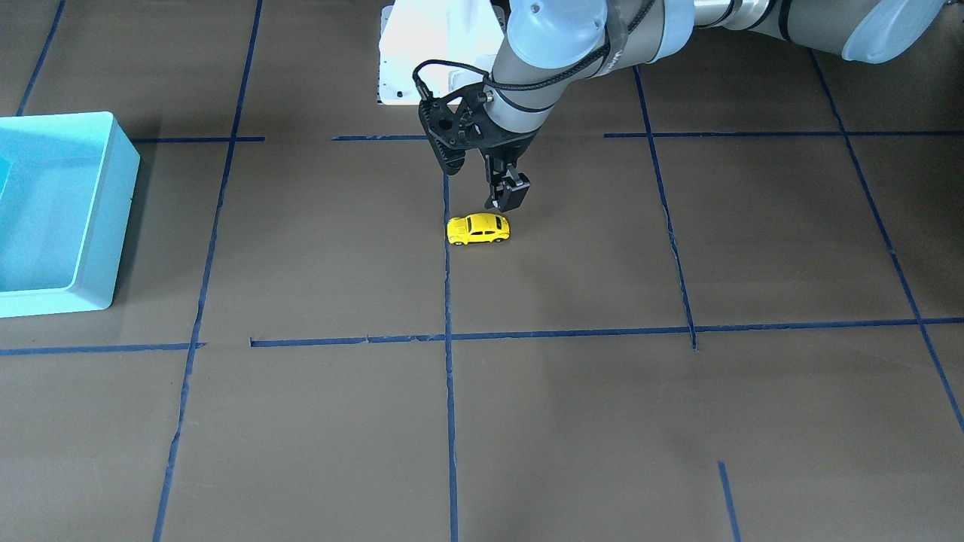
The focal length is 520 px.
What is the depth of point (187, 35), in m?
1.073
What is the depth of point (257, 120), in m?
0.993
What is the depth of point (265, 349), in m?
0.813
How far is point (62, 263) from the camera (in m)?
0.851
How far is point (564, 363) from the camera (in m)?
0.822
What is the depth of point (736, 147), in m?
1.016
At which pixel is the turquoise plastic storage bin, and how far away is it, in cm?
(68, 181), 91.8 cm
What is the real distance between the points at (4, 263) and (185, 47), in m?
0.523
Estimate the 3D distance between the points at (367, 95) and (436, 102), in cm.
53.6
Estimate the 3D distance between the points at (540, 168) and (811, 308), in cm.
52.6
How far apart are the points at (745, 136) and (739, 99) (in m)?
0.100
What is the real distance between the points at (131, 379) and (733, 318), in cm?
95.9
